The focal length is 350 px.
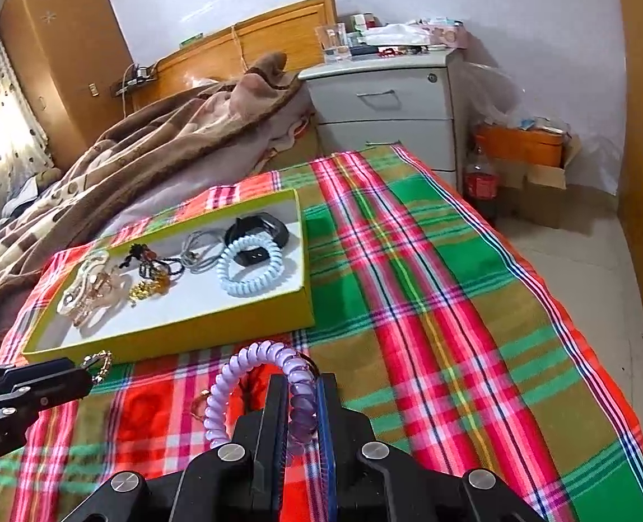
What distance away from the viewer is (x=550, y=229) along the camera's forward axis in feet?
3.24

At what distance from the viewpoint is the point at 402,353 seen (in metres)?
0.19

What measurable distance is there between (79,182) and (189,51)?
92.0 centimetres

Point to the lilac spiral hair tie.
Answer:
(265, 388)

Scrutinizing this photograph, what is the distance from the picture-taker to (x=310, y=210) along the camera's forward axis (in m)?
0.35

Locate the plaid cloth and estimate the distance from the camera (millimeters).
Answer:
(441, 315), 205 millimeters

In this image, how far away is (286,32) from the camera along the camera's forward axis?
3.781 feet

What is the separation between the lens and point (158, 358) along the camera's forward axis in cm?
23.0

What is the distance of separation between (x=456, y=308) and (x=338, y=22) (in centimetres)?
129.3

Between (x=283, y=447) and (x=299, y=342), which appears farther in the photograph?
(x=299, y=342)

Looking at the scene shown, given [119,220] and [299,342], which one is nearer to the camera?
[299,342]

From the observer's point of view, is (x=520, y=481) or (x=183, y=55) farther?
(x=183, y=55)

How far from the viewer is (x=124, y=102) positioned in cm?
172.1

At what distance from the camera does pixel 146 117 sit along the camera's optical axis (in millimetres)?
1293

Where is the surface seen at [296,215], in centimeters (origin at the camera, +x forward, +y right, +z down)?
(33.3, -2.4, -4.4)

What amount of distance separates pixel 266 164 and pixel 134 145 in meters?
0.59

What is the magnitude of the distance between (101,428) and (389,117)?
886mm

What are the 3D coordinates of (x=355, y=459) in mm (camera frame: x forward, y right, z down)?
(71, 9, 46)

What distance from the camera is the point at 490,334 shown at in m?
0.18
